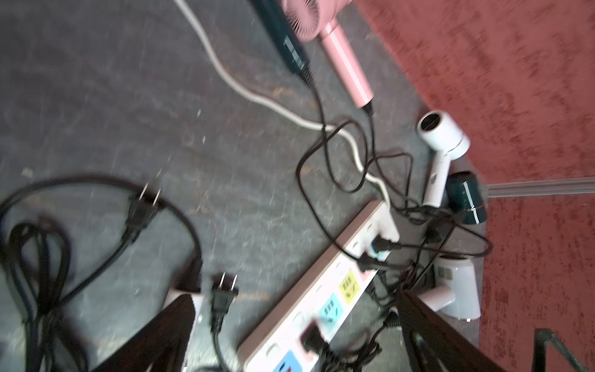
Prompt: What depth would a depth sensor at the camera report for the loose plug at pixel <222, 296> in inches? Round it.
Response: about 9 inches

Prompt: Is the spot at <234, 99> nearer the camera than the spot at <460, 314> is?
Response: yep

Prompt: Work out which of the spot at <282, 35> and the spot at <471, 317> is closer to the camera.
Response: the spot at <282, 35>

Prompt: Need the closer of the spot at <251, 128> and the spot at <147, 298> to the camera.
Response: the spot at <147, 298>

Prompt: Calculate the distance from the spot at <147, 298> to the loose plug at pixel <222, 296>. Use inches. Round it.
Response: about 3 inches

